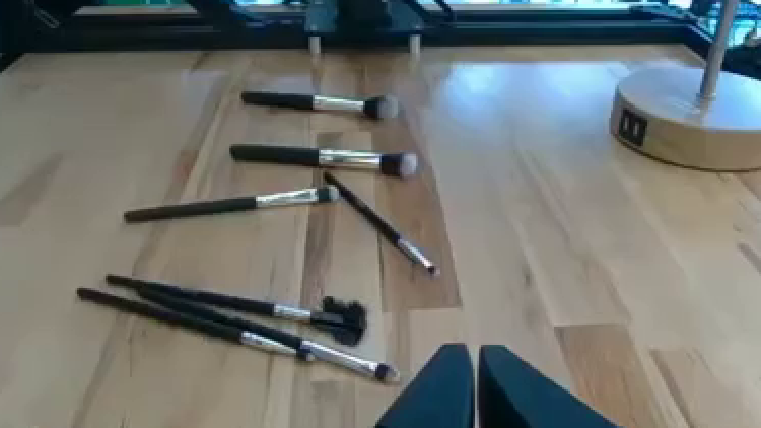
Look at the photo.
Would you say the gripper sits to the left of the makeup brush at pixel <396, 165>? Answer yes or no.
no
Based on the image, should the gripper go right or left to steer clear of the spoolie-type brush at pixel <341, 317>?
right
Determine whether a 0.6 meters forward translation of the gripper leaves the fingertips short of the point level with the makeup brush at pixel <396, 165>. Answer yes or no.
no
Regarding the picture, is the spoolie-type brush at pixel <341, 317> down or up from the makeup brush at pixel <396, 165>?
down
